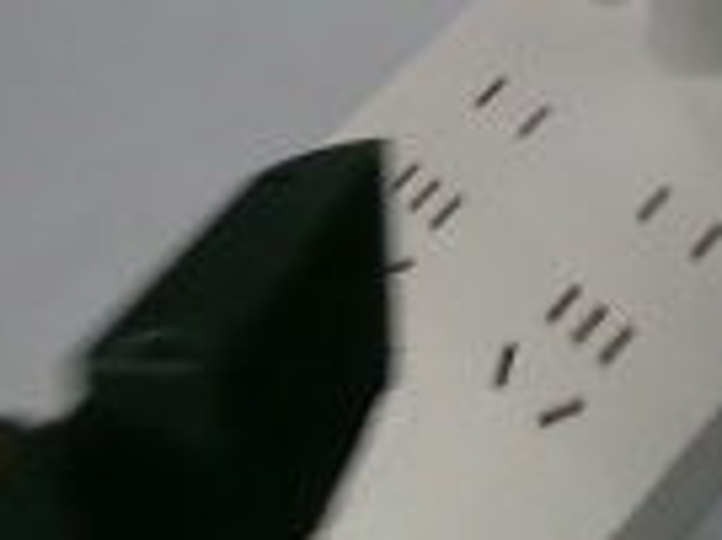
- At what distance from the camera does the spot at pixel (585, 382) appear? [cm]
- 19.2cm, roughly.
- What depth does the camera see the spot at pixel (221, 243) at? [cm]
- 8.8cm or so.
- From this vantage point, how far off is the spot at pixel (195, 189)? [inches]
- It's 11.4in away.
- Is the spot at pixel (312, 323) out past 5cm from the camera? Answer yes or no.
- yes
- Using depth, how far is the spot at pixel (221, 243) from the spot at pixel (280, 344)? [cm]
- Roughly 1.0cm in a straight line.
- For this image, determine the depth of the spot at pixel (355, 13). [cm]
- 29.5cm from the camera.
